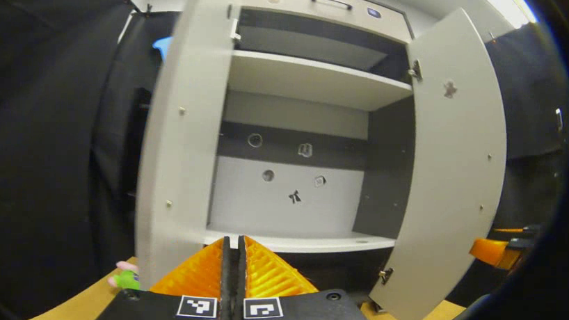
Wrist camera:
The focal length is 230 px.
(1) The bare shelves at (314, 79) or pixel (80, 230): which one is nearer the camera?
Solution: bare shelves at (314, 79)
(2) In three-dimensional space, how far apart are the bare shelves at (314, 79) and pixel (292, 10)? Report lengths in millimetres. Number only.
Solution: 187
(3) I'd like the distance from the camera to the shoe cabinet at (287, 2). Report lengths in millimetres. Number only.
Solution: 377
(4) How far from the shoe cabinet at (287, 2) is pixel (308, 188)? Report lengths in millimetres. Number only.
Solution: 593
(5) So how far away from us is pixel (391, 72) in this picture? Report lengths in millimetres. Number only.
Solution: 536
(6) For this image, is pixel (292, 10) less than 200 mm away from the camera? Yes or no?
Solution: No.
(7) Tell me if pixel (412, 98) is farther away than pixel (308, 188). Yes or no?
Solution: No.
(8) Find the distance between pixel (422, 160) and pixel (391, 72). Report lengths in millimetres. Number only.
Solution: 297
